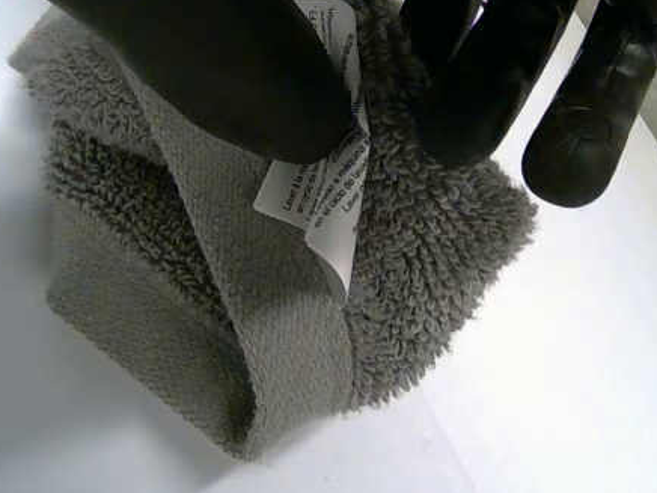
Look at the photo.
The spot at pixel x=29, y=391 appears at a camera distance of 15 cm.
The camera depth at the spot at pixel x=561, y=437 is 25 cm.
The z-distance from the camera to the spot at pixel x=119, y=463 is 15 cm.
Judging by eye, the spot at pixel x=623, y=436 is 28 cm from the camera.
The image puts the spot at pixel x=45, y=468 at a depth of 14 cm.
